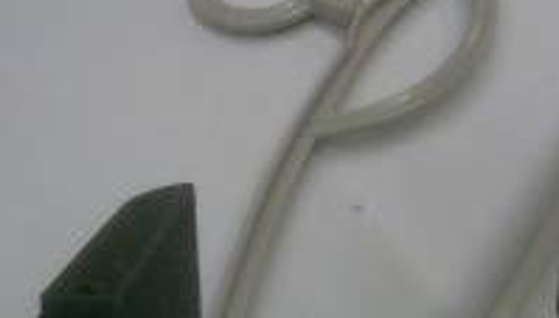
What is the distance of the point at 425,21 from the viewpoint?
0.816ft

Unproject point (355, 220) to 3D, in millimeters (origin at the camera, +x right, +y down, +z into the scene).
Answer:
(26, 21, 202)

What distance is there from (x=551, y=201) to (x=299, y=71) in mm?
106

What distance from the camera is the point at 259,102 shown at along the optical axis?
0.235 meters

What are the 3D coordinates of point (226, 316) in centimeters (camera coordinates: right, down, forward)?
(-1.6, 4.8, 18.6)

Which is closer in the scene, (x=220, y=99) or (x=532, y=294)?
(x=532, y=294)

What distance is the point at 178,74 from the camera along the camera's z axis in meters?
0.248

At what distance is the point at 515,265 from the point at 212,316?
9.5 centimetres

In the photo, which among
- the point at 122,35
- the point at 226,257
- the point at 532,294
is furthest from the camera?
the point at 122,35

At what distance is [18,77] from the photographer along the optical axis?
0.257 meters

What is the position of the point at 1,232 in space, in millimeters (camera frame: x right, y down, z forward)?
(-96, 25, 217)

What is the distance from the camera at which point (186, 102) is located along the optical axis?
0.239m

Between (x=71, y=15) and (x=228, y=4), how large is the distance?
0.227 ft

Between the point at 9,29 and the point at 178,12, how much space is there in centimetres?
7.3

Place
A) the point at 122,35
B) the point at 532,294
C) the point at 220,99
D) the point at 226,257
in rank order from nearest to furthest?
the point at 532,294, the point at 226,257, the point at 220,99, the point at 122,35

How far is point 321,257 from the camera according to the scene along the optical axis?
0.196 meters

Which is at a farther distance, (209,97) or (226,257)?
(209,97)

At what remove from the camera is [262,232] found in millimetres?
203

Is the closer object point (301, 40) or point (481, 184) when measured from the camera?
point (481, 184)

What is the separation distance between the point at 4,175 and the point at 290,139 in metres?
0.106

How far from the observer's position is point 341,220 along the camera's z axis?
20.3 cm

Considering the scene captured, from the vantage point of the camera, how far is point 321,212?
20.6 cm

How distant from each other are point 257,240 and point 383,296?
45 millimetres
